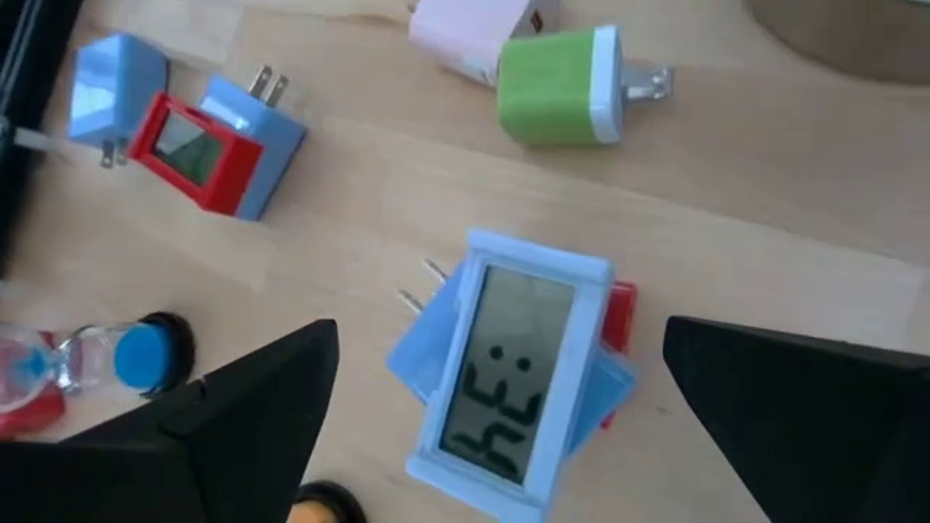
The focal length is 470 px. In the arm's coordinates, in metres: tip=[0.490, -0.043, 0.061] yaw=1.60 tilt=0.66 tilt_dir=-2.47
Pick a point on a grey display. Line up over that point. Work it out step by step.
Grey display: pixel (512, 372)
Where the gripper would land: (512, 340)
Offset right in the image: about 0.000 m
Offset up in the image: about -0.008 m
Image right, in the arm's axes = (cos(yaw), sin(yaw)) = (cos(1.60), sin(1.60)) = (-0.029, 1.000)
Image up, in the arm's axes = (-sin(yaw), cos(yaw)) = (-1.000, -0.029)
Move = offset right * image right + offset up * image up = 0.000 * (-0.029, 1.000) + (-0.008) * (-1.000, -0.029) = (0.008, 0.000) m
Target = tip + move = (0.490, -0.043) + (0.008, 0.000) = (0.498, -0.043) m
Distance to move = sqrt(0.008^2 + 0.000^2) = 0.008 m
Lined up before the move (within 0.02 m)? 0.008 < 0.02, so yes
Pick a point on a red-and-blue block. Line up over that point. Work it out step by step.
Red-and-blue block: pixel (189, 138)
Where the gripper would land: (512, 340)
Offset right in the image: about -0.157 m
Offset up in the image: about 0.086 m
Image right, in the arm's axes = (cos(yaw), sin(yaw)) = (cos(1.60), sin(1.60)) = (-0.029, 1.000)
Image up, in the arm's axes = (-sin(yaw), cos(yaw)) = (-1.000, -0.029)
Move = offset right * image right + offset up * image up = -0.157 * (-0.029, 1.000) + 0.086 * (-1.000, -0.029) = (-0.081, -0.159) m
Target = tip + move = (0.490, -0.043) + (-0.081, -0.159) = (0.409, -0.202) m
Distance to move = sqrt((-0.081)^2 + (-0.159)^2) = 0.178 m
Lined up before the move (within 0.02 m)? 0.178 >= 0.02, so no
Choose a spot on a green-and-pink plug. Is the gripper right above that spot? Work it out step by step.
Green-and-pink plug: pixel (560, 79)
Where the gripper would land: (512, 340)
Offset right in the image: about 0.005 m
Offset up in the image: about 0.082 m
Image right, in the arm's axes = (cos(yaw), sin(yaw)) = (cos(1.60), sin(1.60)) = (-0.029, 1.000)
Image up, in the arm's axes = (-sin(yaw), cos(yaw)) = (-1.000, -0.029)
Move = offset right * image right + offset up * image up = 0.005 * (-0.029, 1.000) + 0.082 * (-1.000, -0.029) = (-0.082, 0.003) m
Target = tip + move = (0.490, -0.043) + (-0.082, 0.003) = (0.408, -0.040) m
Distance to move = sqrt((-0.082)^2 + 0.003^2) = 0.082 m
Lined up (within 0.02 m)? 0.082 >= 0.02, so no
